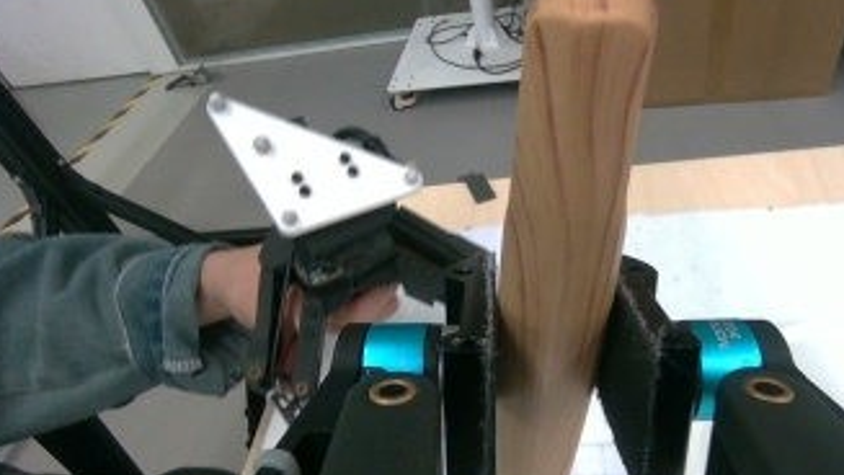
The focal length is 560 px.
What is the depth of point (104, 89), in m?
2.52
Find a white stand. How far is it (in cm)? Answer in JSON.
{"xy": [429, 70], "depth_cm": 198.9}
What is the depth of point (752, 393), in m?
0.07
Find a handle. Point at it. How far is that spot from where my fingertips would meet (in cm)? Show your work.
Where the fingertips would meet: at (532, 312), depth ≈ 11.2 cm
Handle: at (592, 16), depth ≈ 6.5 cm
Forward = object depth − fingertip depth = 6.5 − 11.2 = -4.7 cm
Right of the fingertips ≈ 0.3 cm
Down from the fingertips ≈ -3.7 cm
Straight-line distance = √(forward² + right² + down²) = √((-4.7)² + 0.3² + (-3.7)²) = 6.0 cm
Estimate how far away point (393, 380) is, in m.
0.07
